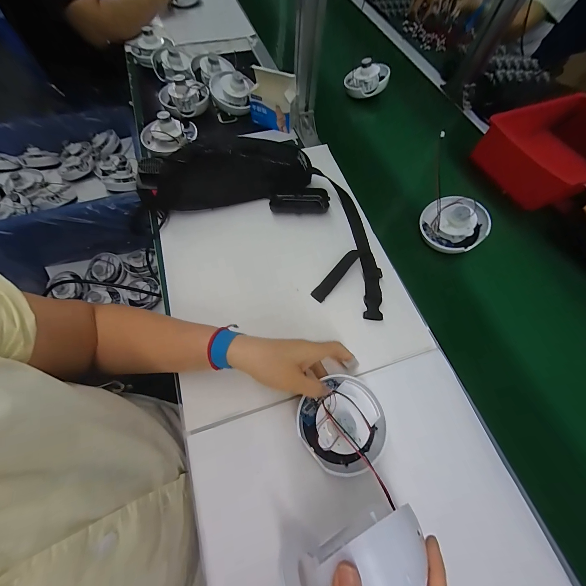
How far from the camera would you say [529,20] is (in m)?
0.843

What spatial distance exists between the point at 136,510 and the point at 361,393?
0.852ft

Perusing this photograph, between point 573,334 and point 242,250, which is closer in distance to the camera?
point 242,250

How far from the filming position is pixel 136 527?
0.205m

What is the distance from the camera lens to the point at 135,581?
0.190 meters

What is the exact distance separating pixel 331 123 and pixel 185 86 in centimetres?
40.8

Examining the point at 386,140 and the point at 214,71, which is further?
the point at 386,140

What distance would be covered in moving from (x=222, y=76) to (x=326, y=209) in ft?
1.457

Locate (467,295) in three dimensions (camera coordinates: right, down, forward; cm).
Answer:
(50.0, 0.7, 75.5)

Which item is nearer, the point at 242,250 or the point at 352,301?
the point at 352,301

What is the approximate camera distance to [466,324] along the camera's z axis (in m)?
0.756

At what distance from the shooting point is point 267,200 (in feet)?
1.671

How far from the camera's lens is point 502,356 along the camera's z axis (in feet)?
2.323

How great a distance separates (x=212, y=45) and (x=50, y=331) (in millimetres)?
961

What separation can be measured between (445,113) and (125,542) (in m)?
1.005

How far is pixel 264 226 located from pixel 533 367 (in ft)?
2.463

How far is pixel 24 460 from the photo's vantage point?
0.170 metres

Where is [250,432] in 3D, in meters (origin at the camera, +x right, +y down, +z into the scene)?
(-0.056, 0.185, 0.352)

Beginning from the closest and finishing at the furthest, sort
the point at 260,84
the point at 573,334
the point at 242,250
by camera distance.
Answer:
1. the point at 242,250
2. the point at 260,84
3. the point at 573,334

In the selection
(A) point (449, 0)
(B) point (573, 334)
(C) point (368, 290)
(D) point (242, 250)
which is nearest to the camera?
(C) point (368, 290)

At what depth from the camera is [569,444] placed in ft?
1.891

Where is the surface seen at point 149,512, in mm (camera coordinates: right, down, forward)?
(-120, 183, 220)

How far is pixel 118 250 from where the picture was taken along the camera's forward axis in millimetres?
857
